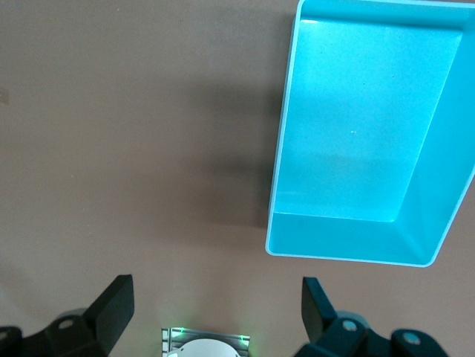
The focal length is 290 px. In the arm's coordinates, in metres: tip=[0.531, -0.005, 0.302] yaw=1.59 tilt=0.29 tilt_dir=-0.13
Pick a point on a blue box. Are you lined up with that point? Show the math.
Blue box: pixel (375, 158)
Going straight down, the gripper lands at: (238, 139)
Offset right in the picture: about 0.215 m
Offset up in the picture: about -0.030 m
Picture right, in the arm's axes = (cos(yaw), sin(yaw)) = (cos(1.59), sin(1.59)) = (-0.019, 1.000)
Picture up, in the arm's axes = (-sin(yaw), cos(yaw)) = (-1.000, -0.019)
Move = offset right * picture right + offset up * picture up = 0.215 * (-0.019, 1.000) + (-0.030) * (-1.000, -0.019) = (0.026, 0.216) m
New position = tip + move = (0.531, -0.005) + (0.026, 0.216) = (0.557, 0.211) m
Length of the move = sqrt(0.026^2 + 0.216^2) = 0.218 m
Lined up (within 0.02 m)? 0.218 >= 0.02, so no
